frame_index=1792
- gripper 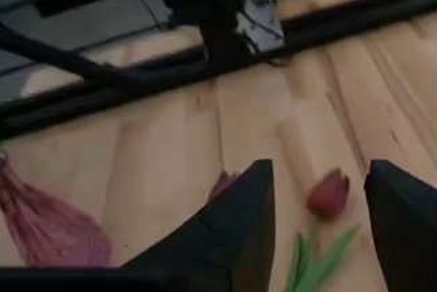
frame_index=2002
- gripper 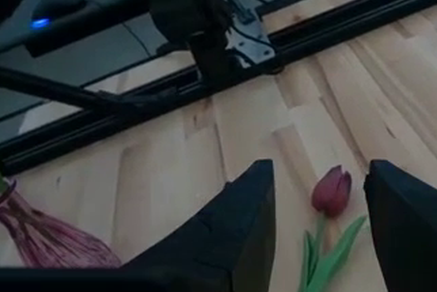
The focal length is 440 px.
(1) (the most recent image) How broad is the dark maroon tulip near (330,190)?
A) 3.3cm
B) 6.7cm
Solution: A
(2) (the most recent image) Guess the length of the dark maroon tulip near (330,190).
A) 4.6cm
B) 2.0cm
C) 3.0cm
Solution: A
